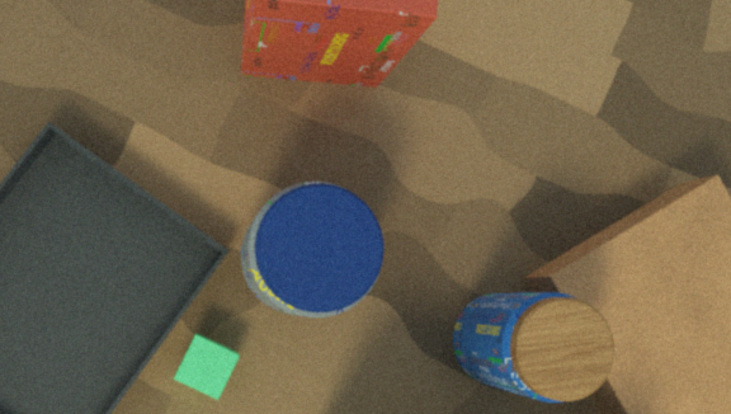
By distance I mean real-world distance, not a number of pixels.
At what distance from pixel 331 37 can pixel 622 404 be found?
336 millimetres

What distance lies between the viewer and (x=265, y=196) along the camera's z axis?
675 millimetres

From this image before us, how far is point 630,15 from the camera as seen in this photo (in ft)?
2.446

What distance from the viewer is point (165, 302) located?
2.133ft

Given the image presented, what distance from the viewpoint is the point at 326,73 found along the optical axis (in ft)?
2.171

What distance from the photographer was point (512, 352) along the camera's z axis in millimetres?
566

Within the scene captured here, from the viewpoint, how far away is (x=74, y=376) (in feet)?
2.078

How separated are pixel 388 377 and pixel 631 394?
0.582 feet

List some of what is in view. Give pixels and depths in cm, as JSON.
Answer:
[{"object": "tray", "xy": [48, 305], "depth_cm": 63.5}, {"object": "box", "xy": [706, 363], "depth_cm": 66.9}, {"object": "cube", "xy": [207, 366], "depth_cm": 62.1}]

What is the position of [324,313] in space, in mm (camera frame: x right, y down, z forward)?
(-26, 67, 568)

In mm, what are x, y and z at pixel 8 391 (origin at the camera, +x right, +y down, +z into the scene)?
(-252, 130, 624)

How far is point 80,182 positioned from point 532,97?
35.5 centimetres

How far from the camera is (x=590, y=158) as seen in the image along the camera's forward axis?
0.727m

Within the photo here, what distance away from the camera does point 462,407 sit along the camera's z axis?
0.687m

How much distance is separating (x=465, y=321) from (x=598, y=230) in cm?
14.2
